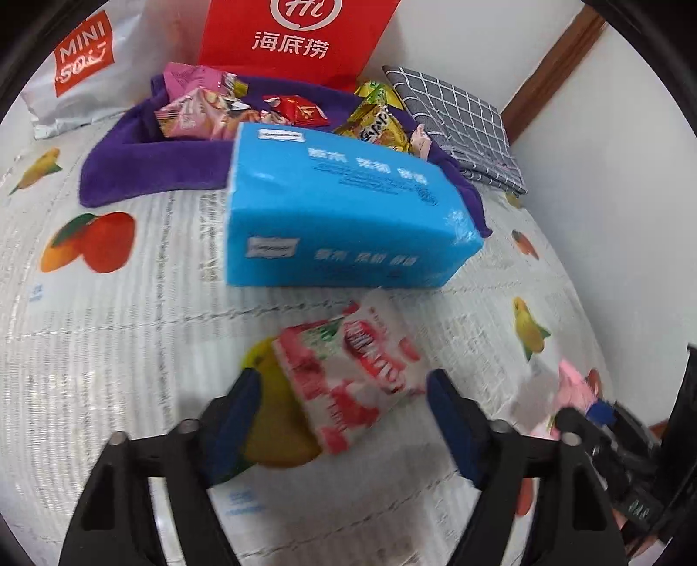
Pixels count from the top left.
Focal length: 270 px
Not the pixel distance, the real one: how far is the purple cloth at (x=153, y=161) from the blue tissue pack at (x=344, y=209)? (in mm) Around 138 millimetres, point to point.
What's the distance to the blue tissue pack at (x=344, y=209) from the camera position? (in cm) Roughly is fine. Its depth is about 12 centimetres.
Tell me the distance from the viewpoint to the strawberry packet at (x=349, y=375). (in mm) It's 117 millimetres away.
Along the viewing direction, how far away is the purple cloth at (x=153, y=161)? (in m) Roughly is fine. The depth is 0.13 metres.
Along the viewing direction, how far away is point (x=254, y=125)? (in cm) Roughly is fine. Looks like 13 centimetres.
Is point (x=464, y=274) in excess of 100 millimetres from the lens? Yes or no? Yes
